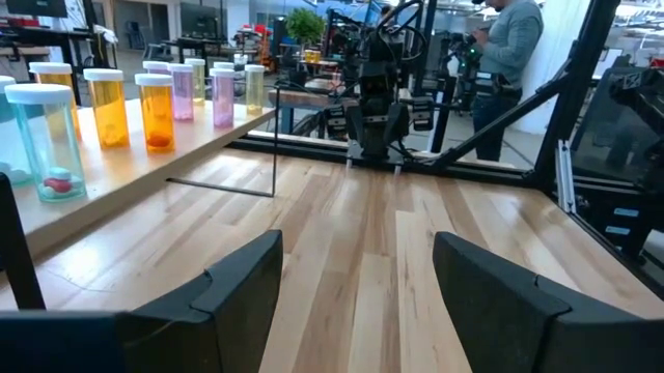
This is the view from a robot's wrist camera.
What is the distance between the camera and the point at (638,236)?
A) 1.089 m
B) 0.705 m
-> B
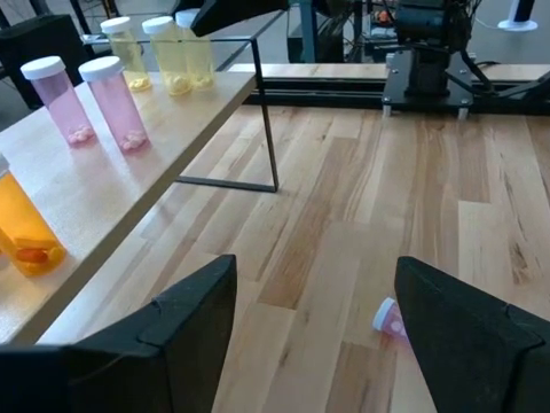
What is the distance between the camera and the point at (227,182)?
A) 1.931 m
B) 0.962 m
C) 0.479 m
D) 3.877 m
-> C
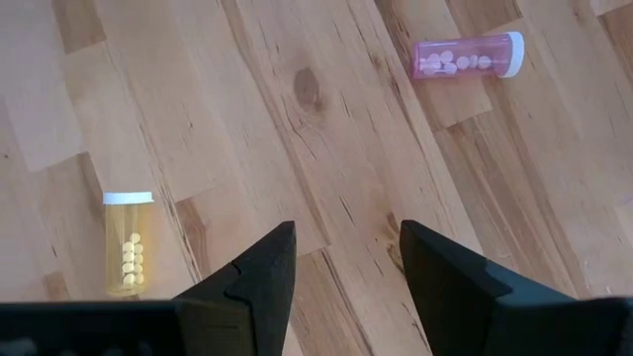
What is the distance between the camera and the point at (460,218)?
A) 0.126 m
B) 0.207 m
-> B
